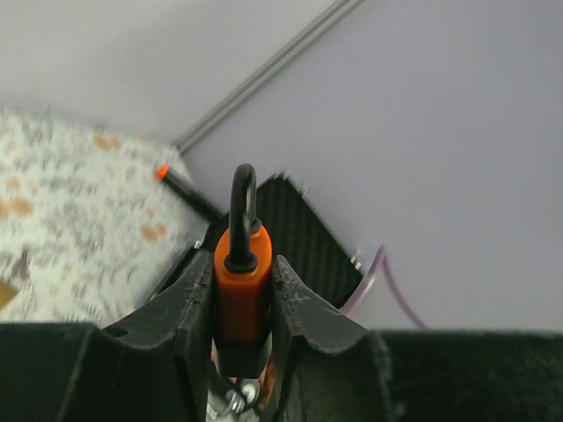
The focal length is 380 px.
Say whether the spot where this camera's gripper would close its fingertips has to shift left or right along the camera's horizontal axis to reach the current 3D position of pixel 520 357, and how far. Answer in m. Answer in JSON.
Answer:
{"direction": "right", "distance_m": 0.037}

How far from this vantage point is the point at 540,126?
0.699 meters

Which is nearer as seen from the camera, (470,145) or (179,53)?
(179,53)

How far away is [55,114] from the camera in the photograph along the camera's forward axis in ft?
2.049

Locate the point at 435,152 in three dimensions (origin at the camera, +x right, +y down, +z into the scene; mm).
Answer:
(295, -113, 762)

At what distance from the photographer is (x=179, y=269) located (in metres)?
0.624

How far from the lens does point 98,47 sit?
1.837ft

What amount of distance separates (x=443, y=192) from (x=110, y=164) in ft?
2.084

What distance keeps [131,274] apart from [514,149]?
696 mm

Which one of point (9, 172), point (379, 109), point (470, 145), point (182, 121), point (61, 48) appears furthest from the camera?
point (182, 121)

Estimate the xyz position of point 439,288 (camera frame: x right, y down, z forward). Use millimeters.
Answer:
(304, 151, 758)

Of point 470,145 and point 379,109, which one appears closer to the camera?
point 470,145

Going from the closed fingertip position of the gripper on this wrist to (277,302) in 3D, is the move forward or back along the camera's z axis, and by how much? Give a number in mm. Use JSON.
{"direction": "back", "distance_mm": 45}

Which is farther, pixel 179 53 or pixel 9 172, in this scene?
pixel 179 53

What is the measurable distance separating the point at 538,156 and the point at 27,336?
0.822 metres

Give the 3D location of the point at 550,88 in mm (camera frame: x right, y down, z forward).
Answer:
(463, -212, 695)

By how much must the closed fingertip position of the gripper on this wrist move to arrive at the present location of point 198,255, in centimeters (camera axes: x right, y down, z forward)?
(-13.8, 6.2, 53.7)

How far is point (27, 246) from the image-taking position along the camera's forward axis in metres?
0.444

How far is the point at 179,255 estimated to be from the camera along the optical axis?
0.699 metres

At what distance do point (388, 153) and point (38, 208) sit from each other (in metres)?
0.638

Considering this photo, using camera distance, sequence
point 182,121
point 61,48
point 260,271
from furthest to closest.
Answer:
point 182,121
point 61,48
point 260,271

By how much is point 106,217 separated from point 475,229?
66.0 centimetres

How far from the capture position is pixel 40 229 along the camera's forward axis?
47.3cm

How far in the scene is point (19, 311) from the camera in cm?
39.2

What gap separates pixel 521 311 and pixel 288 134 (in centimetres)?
56.6

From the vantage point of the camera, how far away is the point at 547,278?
0.694 metres

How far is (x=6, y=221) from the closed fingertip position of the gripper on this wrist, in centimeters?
43.6
